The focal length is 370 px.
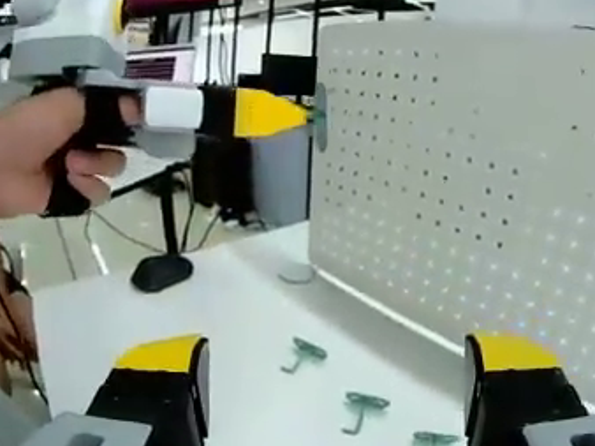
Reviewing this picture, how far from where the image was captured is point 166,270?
52.7cm

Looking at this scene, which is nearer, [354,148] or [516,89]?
[516,89]

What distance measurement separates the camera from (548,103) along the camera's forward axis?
262 mm

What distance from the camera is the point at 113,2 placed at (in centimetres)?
16.6

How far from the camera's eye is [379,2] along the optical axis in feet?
11.138

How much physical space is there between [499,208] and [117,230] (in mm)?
2581

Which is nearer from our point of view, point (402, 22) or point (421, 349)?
point (402, 22)

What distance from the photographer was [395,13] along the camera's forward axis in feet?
10.944

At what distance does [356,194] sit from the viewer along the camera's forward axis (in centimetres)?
48.2

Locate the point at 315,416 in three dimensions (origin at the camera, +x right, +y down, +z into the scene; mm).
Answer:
(13, 192, 331)

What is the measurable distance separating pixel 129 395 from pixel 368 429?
30.1 cm

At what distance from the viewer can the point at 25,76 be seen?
16.0 cm

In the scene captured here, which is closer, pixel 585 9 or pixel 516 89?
pixel 516 89

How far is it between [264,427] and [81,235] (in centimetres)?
250.0

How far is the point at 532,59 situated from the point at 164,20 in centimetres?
78.5

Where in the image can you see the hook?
(319, 113)

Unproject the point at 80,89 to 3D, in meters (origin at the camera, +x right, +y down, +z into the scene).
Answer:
(-0.117, -0.065, 0.163)

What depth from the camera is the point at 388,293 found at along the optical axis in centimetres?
47.8

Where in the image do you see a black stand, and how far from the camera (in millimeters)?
[171, 261], 546 millimeters
